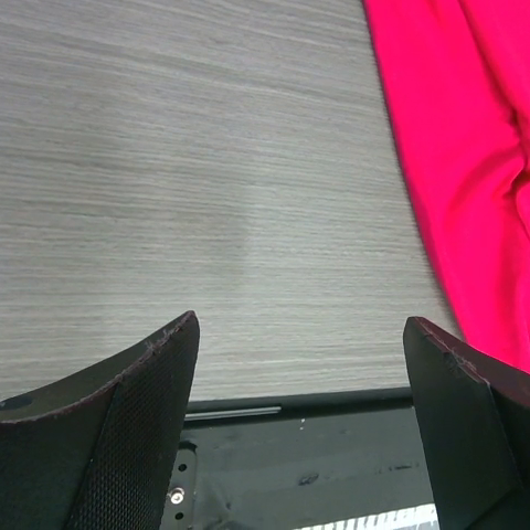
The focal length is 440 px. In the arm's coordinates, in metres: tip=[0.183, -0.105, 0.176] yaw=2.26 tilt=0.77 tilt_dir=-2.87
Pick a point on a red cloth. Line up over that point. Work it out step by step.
Red cloth: at (488, 80)
Going straight down, the gripper lands at: (219, 252)
Error right in the image ≈ 0.215 m
Error up in the image ≈ 0.129 m
Image right, in the arm's axes = (cos(yaw), sin(yaw)) = (cos(2.26), sin(2.26)) = (-0.636, 0.772)
Image up, in the arm's axes = (-sin(yaw), cos(yaw)) = (-0.772, -0.636)
Move = error right · image right + error up · image up = 0.215 · (-0.636, 0.772) + 0.129 · (-0.772, -0.636) = (-0.236, 0.084) m
Target = tip + move = (0.183, -0.105) + (-0.236, 0.084) = (-0.053, -0.021) m
Distance to move = √((-0.236)² + 0.084²) = 0.251 m
Lined up already (within 0.02 m)? 0.251 ≥ 0.02, so no
